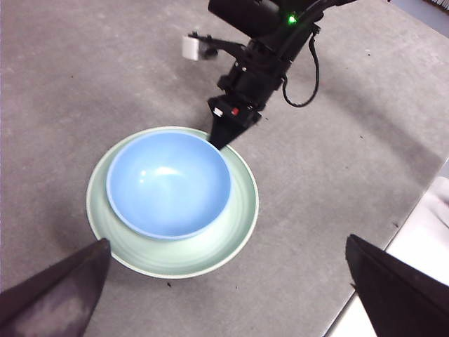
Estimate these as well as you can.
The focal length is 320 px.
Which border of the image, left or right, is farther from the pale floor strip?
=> left
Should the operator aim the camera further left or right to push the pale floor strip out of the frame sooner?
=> left
